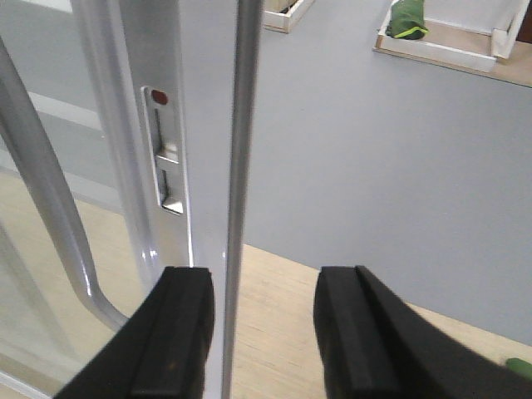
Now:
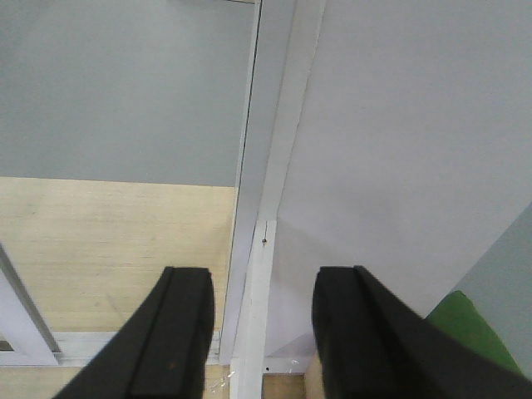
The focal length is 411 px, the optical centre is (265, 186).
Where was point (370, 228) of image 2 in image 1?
out of view
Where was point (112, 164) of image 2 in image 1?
[283, 234]
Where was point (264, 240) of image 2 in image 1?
out of view
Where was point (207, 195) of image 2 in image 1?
hidden
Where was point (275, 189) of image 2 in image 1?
out of view
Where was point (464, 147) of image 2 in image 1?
out of view
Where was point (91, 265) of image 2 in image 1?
[241, 357]
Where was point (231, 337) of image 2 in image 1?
out of view
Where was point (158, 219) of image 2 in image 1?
hidden
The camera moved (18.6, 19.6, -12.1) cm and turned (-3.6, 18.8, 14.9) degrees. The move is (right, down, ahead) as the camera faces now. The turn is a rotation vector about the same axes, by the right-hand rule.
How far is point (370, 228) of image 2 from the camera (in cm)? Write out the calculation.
Same point in image 1: out of view, so can't triangulate
Depth by eye ≈ 69.5 cm
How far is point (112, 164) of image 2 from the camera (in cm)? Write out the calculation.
Same point in image 1: (283, 234)
Lens distortion: small
With the camera's turn undone = (283, 234) rotated by (3.6, -18.8, -14.9) degrees = (156, 221)
Parallax in y = 221 - 164 = 57 px
Pixels from centre = 221 - 186 = 35 px
Depth = (focal length × move down - pixels from centre × move ahead) / parallax = (411 × 19.6 - 35 × (-12.1)) / 57 = (8055.6 - (-423.5)) / 57 = 8479.1 / 57 = 148.8 cm
